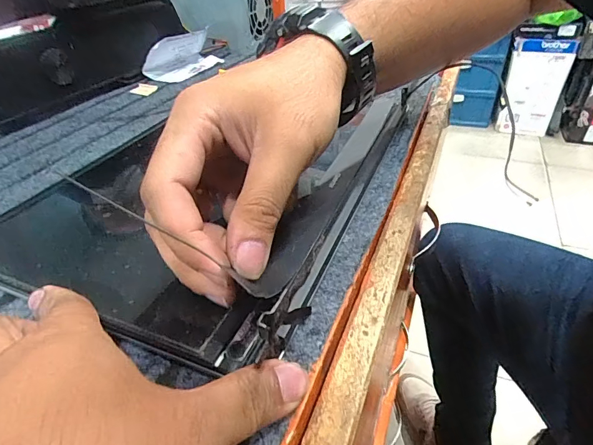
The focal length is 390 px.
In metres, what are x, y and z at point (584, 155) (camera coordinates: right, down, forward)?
(1.442, -0.333, 1.958)

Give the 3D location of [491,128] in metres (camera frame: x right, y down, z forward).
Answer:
(1.086, -0.523, 2.177)

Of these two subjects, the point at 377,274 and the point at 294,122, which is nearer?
the point at 294,122

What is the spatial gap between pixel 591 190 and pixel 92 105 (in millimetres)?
2085

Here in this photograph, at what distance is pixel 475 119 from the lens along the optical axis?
2138mm

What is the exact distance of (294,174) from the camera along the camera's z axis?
18.0 cm

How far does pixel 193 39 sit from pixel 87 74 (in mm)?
148

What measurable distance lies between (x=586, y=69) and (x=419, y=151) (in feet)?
6.92

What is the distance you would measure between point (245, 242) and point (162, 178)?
4.3 cm

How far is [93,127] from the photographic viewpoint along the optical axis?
378 millimetres

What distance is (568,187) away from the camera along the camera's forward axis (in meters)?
1.85

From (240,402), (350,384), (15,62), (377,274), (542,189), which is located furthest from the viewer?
(542,189)

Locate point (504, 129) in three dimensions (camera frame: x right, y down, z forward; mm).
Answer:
(1146, -515, 2159)

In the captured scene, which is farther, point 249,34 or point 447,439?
point 447,439

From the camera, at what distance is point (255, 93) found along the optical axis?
0.18m

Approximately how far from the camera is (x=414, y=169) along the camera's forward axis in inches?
12.04

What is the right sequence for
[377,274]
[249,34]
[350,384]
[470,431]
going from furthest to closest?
[470,431] → [249,34] → [377,274] → [350,384]

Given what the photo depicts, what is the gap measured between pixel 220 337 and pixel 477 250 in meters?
0.52

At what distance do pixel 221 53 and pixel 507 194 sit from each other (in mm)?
1777

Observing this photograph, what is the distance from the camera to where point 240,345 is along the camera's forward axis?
17.1 cm

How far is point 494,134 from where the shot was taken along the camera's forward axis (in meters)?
2.13

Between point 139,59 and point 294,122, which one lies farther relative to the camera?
point 139,59

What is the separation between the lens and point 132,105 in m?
0.42
